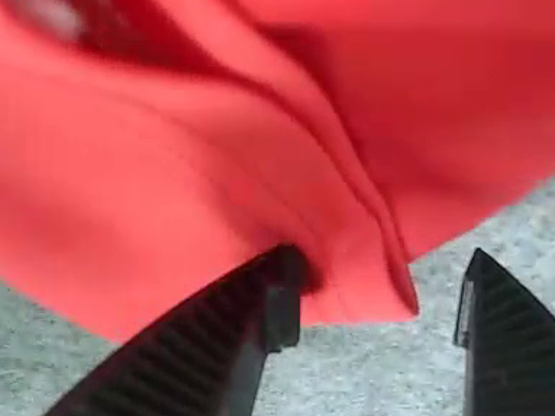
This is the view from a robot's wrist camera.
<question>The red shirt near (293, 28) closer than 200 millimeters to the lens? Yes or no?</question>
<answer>yes</answer>
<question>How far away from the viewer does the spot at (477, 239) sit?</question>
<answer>141 millimeters</answer>
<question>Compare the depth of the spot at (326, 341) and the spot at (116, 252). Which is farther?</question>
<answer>the spot at (326, 341)</answer>
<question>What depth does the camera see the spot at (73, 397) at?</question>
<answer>93 millimeters</answer>
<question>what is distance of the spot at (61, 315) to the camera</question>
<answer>164 millimeters</answer>
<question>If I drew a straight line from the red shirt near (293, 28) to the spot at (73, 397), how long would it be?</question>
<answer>64 millimeters</answer>
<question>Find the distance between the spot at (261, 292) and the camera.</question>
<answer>120 millimeters</answer>
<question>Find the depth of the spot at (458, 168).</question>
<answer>125 millimeters</answer>
